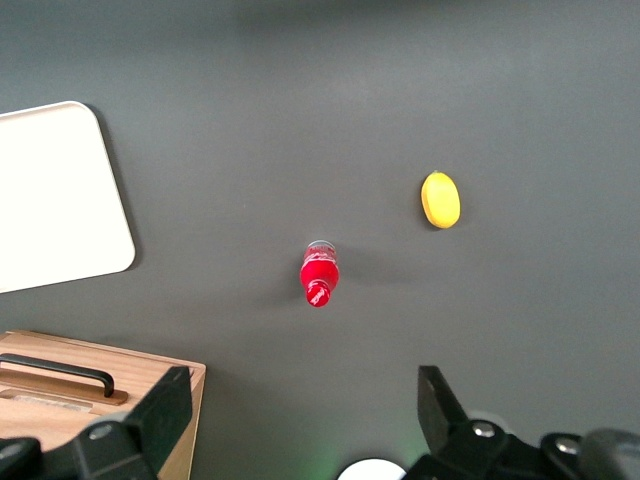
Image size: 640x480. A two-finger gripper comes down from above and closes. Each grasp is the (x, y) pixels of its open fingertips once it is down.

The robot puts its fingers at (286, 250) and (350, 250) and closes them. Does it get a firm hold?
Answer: No

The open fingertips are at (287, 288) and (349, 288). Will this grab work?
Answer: Yes

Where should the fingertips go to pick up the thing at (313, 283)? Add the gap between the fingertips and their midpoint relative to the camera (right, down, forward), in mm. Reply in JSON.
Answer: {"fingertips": [[295, 281], [341, 280]], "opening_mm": 53, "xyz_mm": [-7, 48, 453]}

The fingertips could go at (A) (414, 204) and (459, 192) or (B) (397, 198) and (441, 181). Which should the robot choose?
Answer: A

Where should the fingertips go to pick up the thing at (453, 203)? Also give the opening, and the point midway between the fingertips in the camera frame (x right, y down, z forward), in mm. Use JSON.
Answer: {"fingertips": [[435, 228], [440, 170]], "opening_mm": 90, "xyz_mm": [173, -62, 589]}

